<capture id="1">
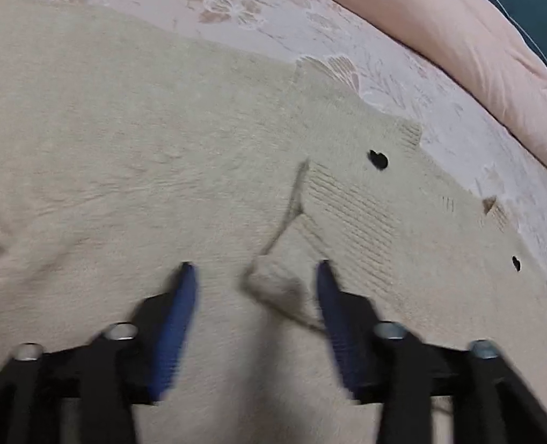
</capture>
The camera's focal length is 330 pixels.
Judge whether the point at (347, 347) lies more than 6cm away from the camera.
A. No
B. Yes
B.
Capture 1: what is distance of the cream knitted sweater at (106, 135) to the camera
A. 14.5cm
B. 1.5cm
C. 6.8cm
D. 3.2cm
A.
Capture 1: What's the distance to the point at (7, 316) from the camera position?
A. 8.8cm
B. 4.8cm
A.
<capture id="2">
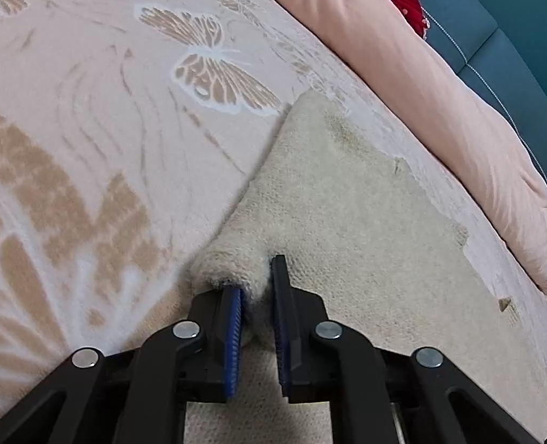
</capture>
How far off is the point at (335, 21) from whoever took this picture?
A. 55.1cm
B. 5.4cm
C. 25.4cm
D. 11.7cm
A.
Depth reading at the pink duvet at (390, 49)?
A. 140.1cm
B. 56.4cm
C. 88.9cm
B.
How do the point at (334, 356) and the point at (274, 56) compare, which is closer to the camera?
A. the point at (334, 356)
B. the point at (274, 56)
A.
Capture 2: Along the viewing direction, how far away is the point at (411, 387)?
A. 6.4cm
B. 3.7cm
A.
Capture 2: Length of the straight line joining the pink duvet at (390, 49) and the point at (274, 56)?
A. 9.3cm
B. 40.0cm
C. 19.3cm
B.
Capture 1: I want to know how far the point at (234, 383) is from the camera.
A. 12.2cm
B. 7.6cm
A.
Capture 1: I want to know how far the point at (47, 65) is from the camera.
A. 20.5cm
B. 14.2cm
B.
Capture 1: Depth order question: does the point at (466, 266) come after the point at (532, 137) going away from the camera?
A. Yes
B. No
B.
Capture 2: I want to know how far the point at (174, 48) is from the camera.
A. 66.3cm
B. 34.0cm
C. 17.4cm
C.
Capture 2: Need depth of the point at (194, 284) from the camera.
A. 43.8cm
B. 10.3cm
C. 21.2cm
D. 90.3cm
B.
